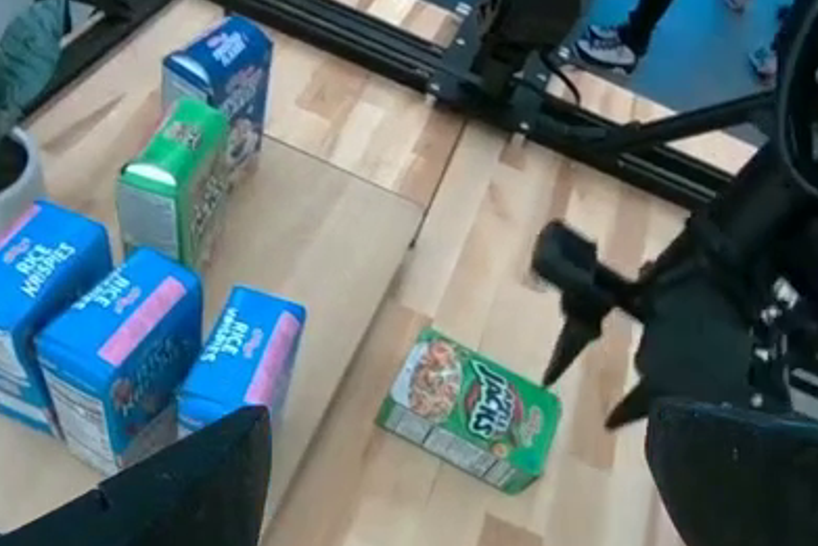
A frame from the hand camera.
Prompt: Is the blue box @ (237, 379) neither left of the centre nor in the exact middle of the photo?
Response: no

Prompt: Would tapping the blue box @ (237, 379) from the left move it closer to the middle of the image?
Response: yes

